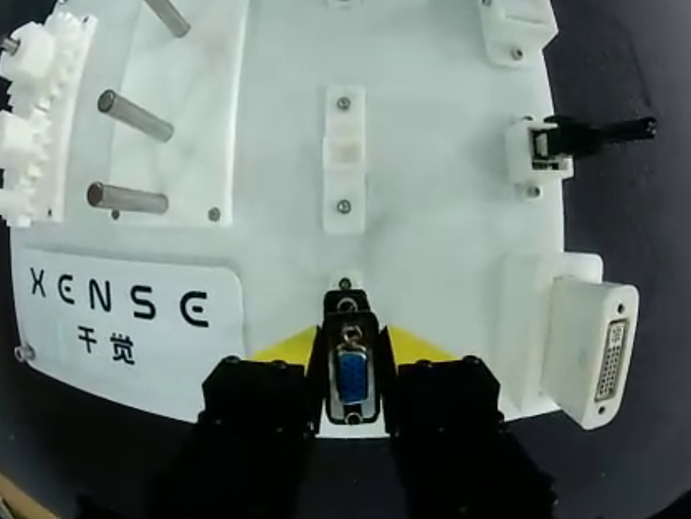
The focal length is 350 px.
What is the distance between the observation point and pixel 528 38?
0.368 feet

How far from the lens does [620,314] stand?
0.08m

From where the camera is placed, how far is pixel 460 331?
0.449 feet

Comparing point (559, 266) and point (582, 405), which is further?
point (559, 266)

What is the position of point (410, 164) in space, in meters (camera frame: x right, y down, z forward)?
(0.025, -0.037, 0.131)

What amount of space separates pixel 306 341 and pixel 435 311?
0.06m

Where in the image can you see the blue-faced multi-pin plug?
(351, 379)

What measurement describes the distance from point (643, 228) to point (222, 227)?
20.9 cm

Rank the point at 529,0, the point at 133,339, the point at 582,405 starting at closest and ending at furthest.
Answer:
the point at 582,405, the point at 529,0, the point at 133,339

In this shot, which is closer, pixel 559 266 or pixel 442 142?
pixel 559 266

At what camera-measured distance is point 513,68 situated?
124 mm

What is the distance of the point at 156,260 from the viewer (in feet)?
0.45

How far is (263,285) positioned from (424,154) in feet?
0.27

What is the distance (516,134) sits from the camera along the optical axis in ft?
0.39

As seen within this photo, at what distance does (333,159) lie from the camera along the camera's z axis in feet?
0.41

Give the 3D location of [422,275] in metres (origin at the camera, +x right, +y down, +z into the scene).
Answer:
(0.030, 0.006, 0.135)

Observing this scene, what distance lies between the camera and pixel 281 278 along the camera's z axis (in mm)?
136

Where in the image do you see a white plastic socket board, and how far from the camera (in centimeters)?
(419, 66), 12.7 centimeters

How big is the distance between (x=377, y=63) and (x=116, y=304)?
6.26 inches
